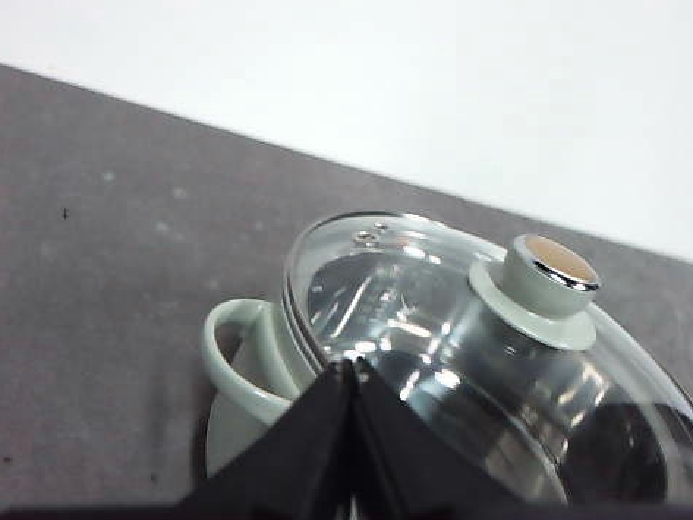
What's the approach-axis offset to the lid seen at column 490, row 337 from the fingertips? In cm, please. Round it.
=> approx. 18 centimeters
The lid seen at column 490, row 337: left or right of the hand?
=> right
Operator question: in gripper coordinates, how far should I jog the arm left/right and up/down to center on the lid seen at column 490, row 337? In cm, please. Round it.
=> 7 centimeters to the right / 9 centimeters down
